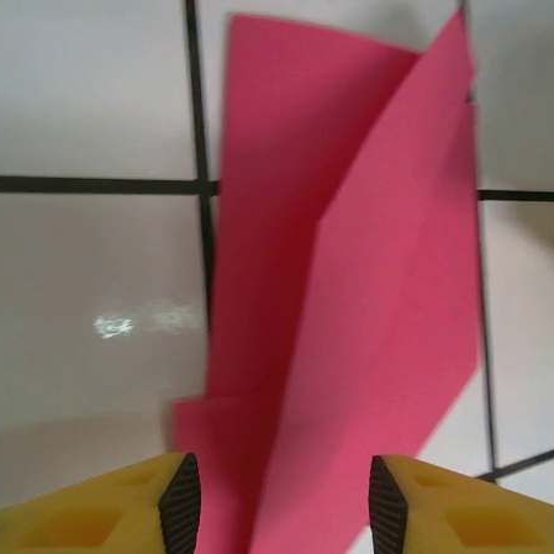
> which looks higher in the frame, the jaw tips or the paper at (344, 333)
the paper at (344, 333)
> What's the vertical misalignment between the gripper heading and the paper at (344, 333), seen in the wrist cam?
up 0.5 cm
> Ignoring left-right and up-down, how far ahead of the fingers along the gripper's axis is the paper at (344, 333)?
roughly 4.6 cm
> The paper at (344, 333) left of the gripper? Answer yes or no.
no
